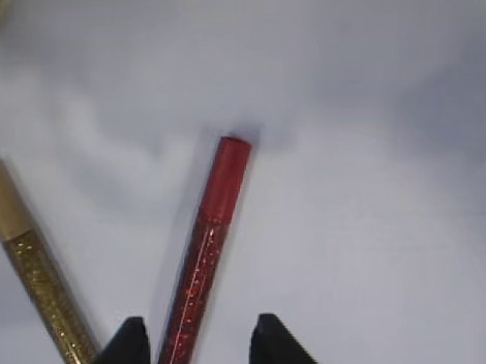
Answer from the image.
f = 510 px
If the gold tube at <34, 266> and the red tube at <202, 270> swapped places, would the gold tube at <34, 266> end up farther right in the picture?
a. yes
b. no
=> a
A stop to keep the gold tube at <34, 266> from being shoved away by the gripper should go on which side of the gold tube at <34, 266>, right or left, in the camera's view?
a. right
b. left
=> b
